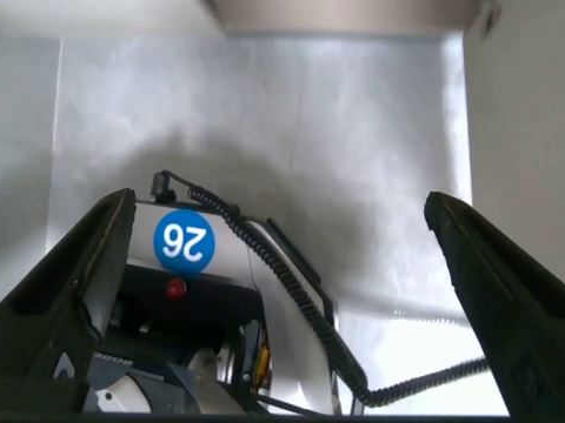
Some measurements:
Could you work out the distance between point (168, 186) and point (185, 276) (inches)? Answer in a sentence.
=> The Euclidean distance from point (168, 186) to point (185, 276) measures 5.9 inches.
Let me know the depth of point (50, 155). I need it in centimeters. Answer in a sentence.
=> The camera is separated from point (50, 155) by 84.3 centimeters.
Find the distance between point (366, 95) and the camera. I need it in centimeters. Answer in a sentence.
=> The camera sees point (366, 95) at a depth of 70.5 centimeters.
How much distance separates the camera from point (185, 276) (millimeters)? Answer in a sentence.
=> Point (185, 276) lies at roughly 551 millimeters from the camera.
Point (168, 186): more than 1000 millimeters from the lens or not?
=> No.
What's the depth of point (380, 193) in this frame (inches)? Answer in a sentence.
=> From where the picture was taken, point (380, 193) is about 28.6 inches away.
